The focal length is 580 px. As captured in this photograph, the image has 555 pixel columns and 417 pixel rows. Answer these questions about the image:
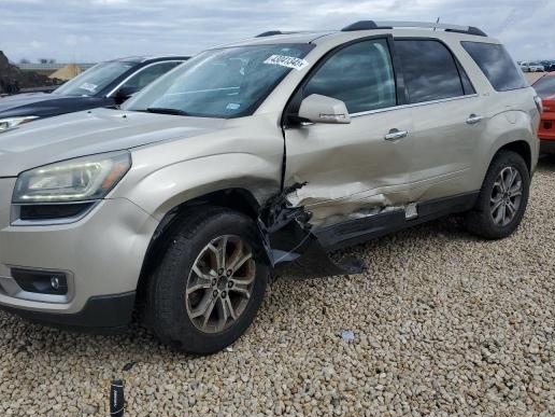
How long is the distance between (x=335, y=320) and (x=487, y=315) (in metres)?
1.00

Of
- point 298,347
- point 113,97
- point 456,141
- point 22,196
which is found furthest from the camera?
point 113,97

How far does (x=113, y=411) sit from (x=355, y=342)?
1665 millimetres

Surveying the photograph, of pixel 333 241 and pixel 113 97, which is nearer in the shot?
pixel 333 241

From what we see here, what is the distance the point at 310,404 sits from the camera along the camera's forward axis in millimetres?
2917

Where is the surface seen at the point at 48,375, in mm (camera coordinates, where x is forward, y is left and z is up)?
(3114, 1223, -892)

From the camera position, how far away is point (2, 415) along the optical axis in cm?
278

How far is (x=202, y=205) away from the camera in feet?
10.5

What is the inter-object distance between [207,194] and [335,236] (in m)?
1.04

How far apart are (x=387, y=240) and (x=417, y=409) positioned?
251cm

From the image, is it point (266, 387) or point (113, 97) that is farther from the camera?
point (113, 97)

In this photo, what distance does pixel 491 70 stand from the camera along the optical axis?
5.13 meters

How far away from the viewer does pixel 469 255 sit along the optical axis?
4.94 meters

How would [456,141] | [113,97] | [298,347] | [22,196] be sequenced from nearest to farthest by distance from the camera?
[22,196]
[298,347]
[456,141]
[113,97]

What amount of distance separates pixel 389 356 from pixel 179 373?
1.19 m

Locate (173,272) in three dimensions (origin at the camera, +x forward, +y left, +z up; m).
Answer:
(2.96, 0.53, -0.32)

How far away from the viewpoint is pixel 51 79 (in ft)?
102

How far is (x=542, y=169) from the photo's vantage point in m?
8.93

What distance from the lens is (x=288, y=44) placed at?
3.99 meters

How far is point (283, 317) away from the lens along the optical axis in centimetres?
380

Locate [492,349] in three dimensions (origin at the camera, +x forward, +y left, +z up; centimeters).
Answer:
(343, -123, -81)

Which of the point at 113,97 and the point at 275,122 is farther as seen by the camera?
the point at 113,97

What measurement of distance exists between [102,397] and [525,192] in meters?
4.14
